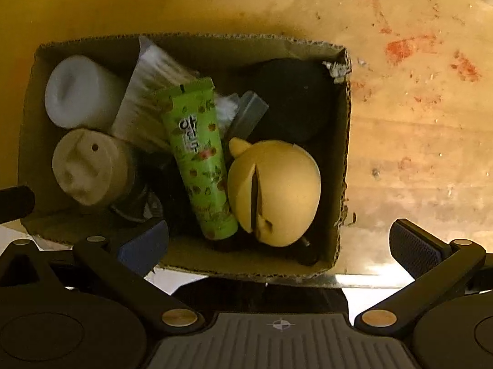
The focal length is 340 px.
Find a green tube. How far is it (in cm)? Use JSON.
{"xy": [197, 153], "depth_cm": 19.8}
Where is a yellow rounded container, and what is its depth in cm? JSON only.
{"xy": [275, 190], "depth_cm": 17.2}
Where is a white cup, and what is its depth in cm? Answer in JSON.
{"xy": [77, 92], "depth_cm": 21.5}
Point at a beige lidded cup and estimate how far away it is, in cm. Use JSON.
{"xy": [90, 167], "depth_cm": 18.7}
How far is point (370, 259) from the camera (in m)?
0.253
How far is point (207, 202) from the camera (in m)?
0.205
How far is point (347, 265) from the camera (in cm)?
25.3
